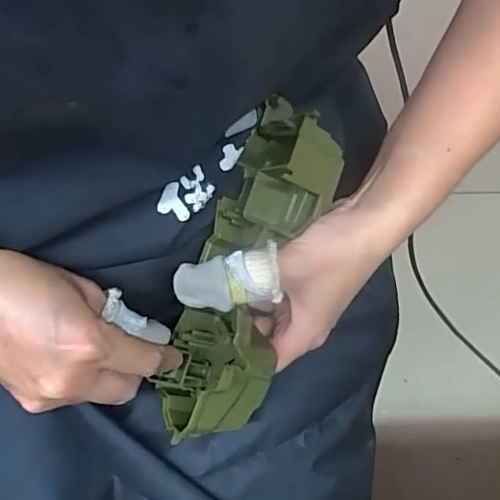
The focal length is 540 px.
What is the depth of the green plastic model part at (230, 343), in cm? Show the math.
Edges: (311, 110), (187, 437)
Actual size ≈ 18.9 cm
Size in pixels = sqrt((311 - 187)^2 + (437 - 110)^2) = 350 px
Distance = focal length * actual size / size in pixels = 540 * 18.9 / 350 = 29.2 cm
